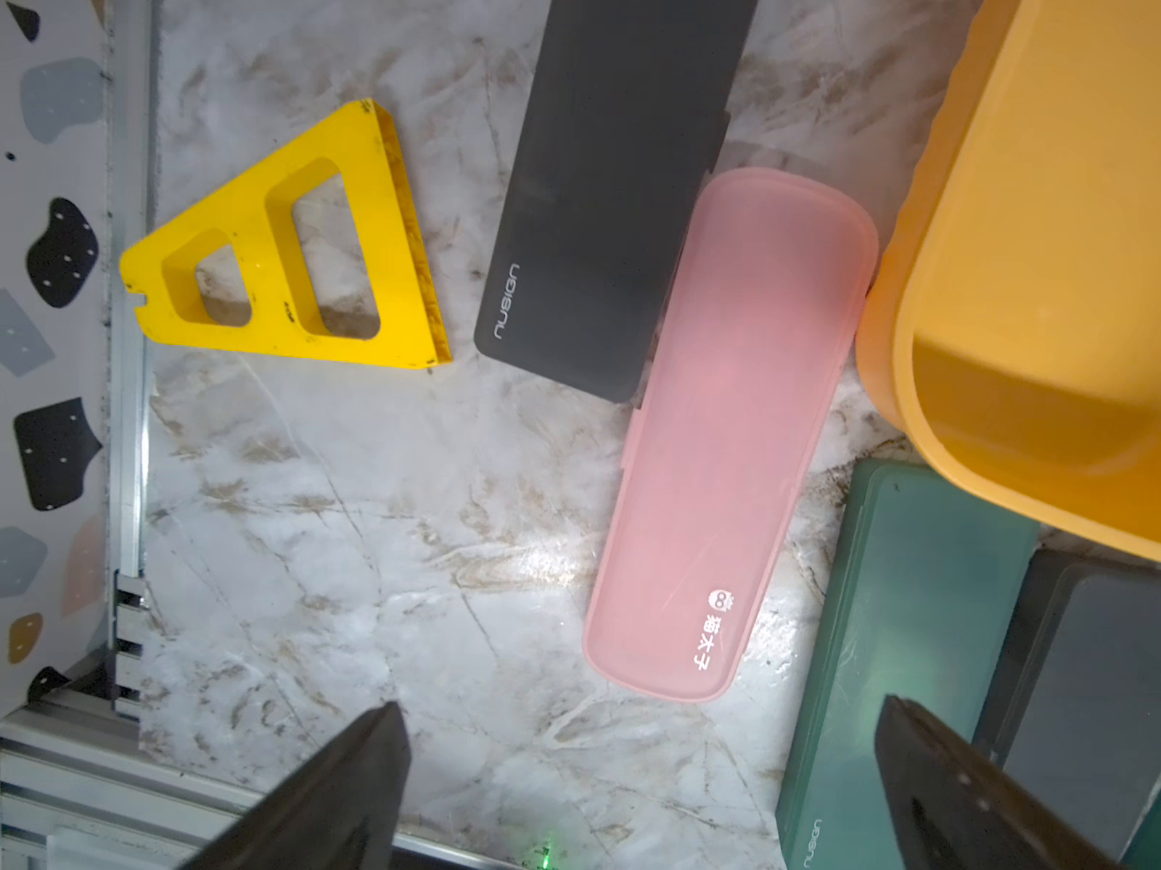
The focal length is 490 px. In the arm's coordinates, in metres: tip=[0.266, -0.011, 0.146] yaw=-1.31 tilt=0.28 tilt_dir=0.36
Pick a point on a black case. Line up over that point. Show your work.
Black case: at (608, 190)
Spot straight below the gripper: (650, 520)
Gap right in the image: about -0.015 m
Gap up in the image: about 0.123 m
Image right, in the arm's axes = (cos(yaw), sin(yaw)) = (cos(-1.31), sin(-1.31)) = (0.258, -0.966)
Image up, in the arm's axes = (-sin(yaw), cos(yaw)) = (0.966, 0.258)
Move = gap right * image right + gap up * image up = -0.015 * (0.258, -0.966) + 0.123 * (0.966, 0.258) = (0.115, 0.046) m
New position = tip + move = (0.266, -0.011) + (0.115, 0.046) = (0.381, 0.035) m
Distance to move = sqrt(0.115^2 + 0.046^2) = 0.124 m
Lined up to begin with (within 0.02 m)? 0.124 >= 0.02, so no
